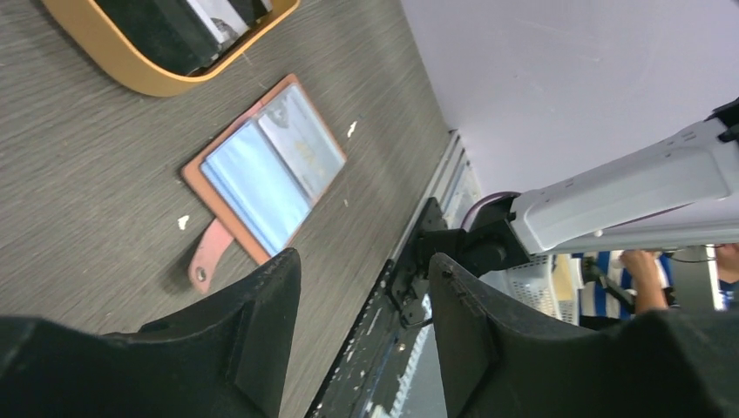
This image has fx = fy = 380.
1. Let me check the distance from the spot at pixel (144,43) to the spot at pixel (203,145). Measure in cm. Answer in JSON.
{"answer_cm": 7.3}
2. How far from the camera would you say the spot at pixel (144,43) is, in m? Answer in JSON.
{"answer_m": 0.228}
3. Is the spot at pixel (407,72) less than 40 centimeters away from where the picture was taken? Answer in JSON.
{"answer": false}
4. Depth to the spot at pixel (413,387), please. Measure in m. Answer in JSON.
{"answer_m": 0.468}
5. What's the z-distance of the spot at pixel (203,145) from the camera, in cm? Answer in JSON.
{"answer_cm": 27.3}
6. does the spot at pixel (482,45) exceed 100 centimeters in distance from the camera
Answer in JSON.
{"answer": false}
